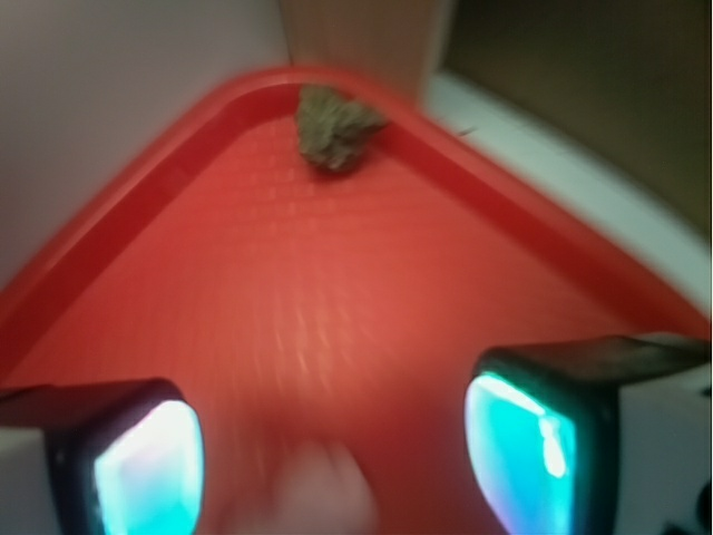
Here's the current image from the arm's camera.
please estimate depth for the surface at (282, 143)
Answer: 17.1 centimeters
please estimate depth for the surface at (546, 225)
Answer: 13.9 centimeters
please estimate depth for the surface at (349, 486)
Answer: 12.6 centimeters
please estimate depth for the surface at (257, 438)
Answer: 13.2 centimeters
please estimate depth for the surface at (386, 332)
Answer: 14.2 centimeters
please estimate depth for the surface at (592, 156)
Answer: 16.1 centimeters
